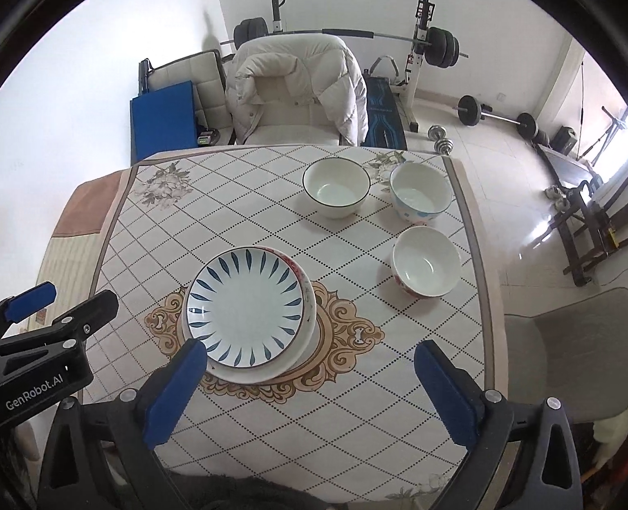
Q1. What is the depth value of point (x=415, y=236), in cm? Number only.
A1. 38.7

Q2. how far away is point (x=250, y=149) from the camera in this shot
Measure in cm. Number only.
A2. 53.7

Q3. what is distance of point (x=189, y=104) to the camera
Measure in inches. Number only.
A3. 33.1

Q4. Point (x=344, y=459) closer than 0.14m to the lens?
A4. no

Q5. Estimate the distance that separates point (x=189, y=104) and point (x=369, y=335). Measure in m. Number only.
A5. 1.094

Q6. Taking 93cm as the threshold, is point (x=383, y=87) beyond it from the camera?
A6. yes

